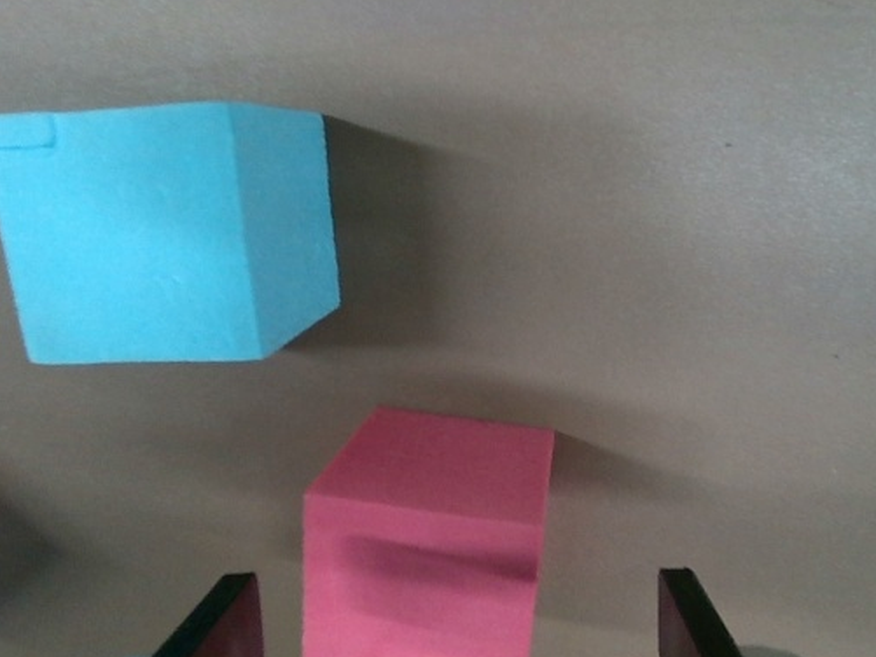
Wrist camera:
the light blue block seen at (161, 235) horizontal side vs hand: left
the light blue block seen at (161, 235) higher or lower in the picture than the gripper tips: higher
